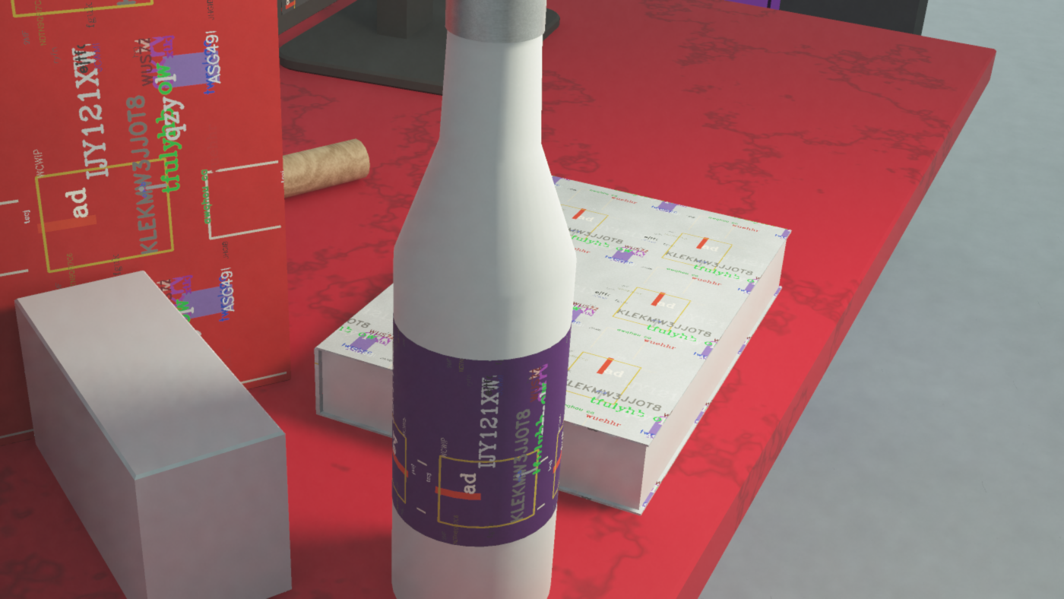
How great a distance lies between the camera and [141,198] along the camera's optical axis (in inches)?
21.26

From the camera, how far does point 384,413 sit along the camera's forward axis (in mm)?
579

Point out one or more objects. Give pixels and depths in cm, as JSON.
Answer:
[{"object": "bottle", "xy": [482, 327], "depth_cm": 41.5}]

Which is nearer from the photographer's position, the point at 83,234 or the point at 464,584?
the point at 464,584

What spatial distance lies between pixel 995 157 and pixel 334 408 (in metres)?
2.565

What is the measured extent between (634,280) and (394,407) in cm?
22.1

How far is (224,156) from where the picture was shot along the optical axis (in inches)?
21.64

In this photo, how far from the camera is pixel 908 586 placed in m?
1.620

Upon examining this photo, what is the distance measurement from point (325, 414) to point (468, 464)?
0.548 feet

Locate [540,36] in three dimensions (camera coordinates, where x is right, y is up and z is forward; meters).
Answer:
(0.003, 0.079, 0.398)

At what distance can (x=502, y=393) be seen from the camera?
1.405 feet

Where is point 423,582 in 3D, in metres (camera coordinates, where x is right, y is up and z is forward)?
(-0.038, -0.100, 0.471)

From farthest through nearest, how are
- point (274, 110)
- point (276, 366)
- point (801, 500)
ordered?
point (801, 500) → point (276, 366) → point (274, 110)

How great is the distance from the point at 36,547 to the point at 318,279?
0.781 feet

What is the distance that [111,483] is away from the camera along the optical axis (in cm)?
45.9

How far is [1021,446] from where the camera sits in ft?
6.241

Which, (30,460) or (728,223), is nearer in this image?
(30,460)

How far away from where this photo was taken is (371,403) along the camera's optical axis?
1.902 ft
